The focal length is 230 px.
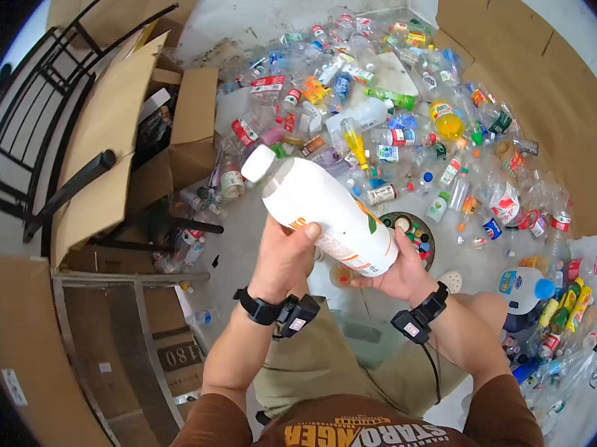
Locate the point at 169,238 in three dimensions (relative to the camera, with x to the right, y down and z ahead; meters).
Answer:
(-0.658, 0.076, 1.039)

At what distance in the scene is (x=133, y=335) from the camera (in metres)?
0.572

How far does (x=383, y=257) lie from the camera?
303mm

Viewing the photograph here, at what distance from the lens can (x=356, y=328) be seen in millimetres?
822

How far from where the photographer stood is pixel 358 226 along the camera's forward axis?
0.268m

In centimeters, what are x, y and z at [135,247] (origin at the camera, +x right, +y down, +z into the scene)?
(-90.0, 12.9, 102.7)

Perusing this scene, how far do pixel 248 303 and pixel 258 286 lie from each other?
1.17 inches

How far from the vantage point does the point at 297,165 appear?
0.782ft

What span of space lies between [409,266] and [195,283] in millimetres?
1032

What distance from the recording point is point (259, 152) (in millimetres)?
239

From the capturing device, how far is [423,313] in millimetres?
313

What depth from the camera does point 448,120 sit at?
0.710 m

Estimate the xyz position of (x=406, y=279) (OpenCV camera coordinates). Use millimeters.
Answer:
(168, 88, 326)

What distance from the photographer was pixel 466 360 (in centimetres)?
24.1

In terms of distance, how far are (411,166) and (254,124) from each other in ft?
2.242

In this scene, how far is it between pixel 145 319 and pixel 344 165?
93.8 centimetres

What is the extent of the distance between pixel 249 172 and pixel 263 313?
0.175 meters

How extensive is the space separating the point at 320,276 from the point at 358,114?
2.213 ft
